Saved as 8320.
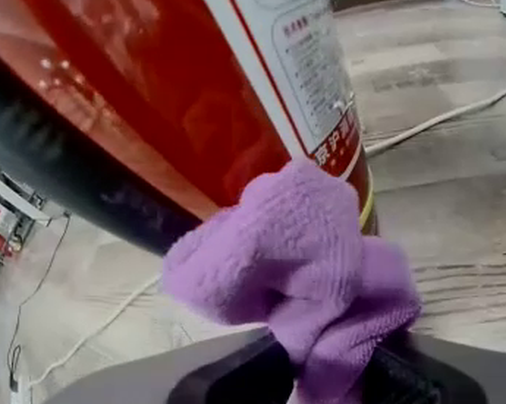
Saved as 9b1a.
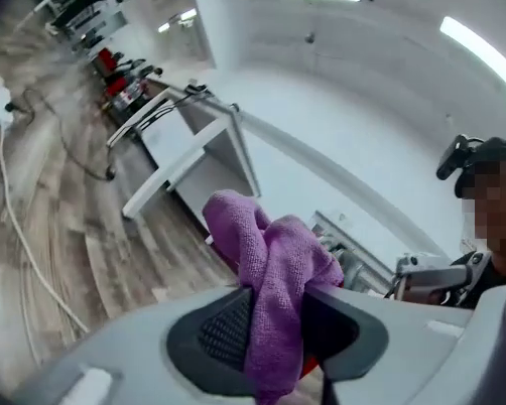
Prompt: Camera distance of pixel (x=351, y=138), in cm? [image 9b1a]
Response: Maybe 147.6 cm.

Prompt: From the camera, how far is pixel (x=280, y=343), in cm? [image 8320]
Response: Estimated at 7.3 cm.

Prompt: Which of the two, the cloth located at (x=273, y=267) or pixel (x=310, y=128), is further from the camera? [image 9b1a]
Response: My answer is pixel (x=310, y=128).

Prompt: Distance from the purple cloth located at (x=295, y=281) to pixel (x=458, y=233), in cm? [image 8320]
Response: Somewhere around 16.6 cm.

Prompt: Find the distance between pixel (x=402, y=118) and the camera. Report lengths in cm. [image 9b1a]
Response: About 146.2 cm from the camera.

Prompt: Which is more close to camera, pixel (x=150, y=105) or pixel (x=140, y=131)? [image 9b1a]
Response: The closer one is pixel (x=150, y=105).

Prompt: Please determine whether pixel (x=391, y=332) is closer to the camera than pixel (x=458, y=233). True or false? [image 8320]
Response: True

